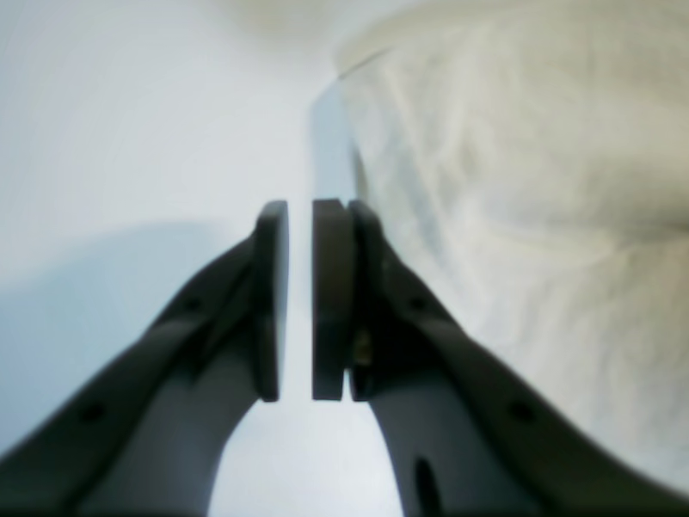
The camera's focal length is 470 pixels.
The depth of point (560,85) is 14.6 centimetres.
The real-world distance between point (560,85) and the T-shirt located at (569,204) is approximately 3.7 centimetres.
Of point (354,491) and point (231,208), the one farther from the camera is point (354,491).
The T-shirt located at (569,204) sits 15.7 centimetres from the camera.
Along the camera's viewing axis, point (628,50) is 14.2 centimetres out.
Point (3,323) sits 17.6 centimetres from the camera.
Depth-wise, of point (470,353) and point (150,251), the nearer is point (470,353).
